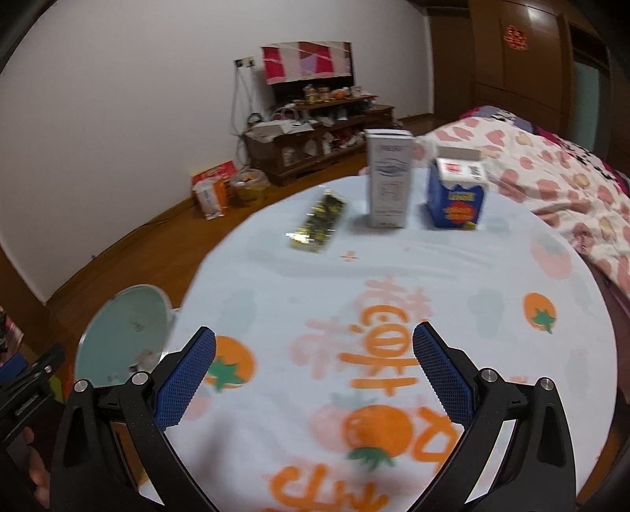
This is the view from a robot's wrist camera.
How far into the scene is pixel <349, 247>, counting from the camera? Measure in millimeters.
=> about 302 millimeters
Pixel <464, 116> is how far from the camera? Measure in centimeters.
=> about 120.0 centimeters
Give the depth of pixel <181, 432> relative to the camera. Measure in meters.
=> about 0.153 meters
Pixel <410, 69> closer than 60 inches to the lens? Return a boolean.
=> false
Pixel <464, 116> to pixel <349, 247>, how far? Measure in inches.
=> about 64.4 inches
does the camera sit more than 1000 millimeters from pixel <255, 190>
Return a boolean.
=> true
